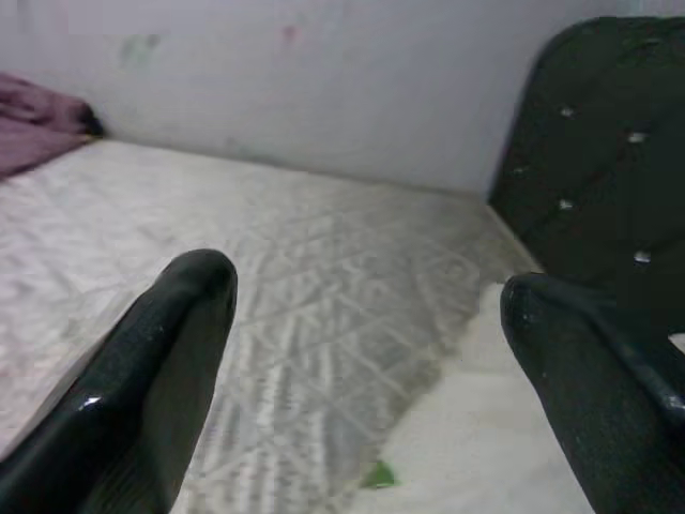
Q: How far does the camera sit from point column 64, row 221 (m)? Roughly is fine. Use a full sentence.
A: Point column 64, row 221 sits 0.87 metres from the camera.
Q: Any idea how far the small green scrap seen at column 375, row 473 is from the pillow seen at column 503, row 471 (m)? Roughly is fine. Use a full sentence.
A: Between the small green scrap seen at column 375, row 473 and the pillow seen at column 503, row 471, the distance is 0.11 metres.
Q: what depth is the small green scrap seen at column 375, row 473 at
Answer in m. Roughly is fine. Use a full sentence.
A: The image puts the small green scrap seen at column 375, row 473 at a depth of 0.39 metres.
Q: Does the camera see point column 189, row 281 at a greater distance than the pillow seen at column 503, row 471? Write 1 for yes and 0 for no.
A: 0
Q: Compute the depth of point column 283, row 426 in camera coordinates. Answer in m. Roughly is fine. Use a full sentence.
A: Point column 283, row 426 appears at a camera distance of 0.53 metres.
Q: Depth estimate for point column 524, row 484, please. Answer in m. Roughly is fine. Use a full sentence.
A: In camera coordinates, point column 524, row 484 has a depth of 0.34 metres.
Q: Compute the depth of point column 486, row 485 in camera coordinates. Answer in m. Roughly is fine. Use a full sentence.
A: Seen from the camera, point column 486, row 485 lies at a depth of 0.35 metres.
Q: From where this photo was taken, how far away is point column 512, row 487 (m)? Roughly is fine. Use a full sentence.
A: By my estimate, point column 512, row 487 is 0.34 metres from the camera.
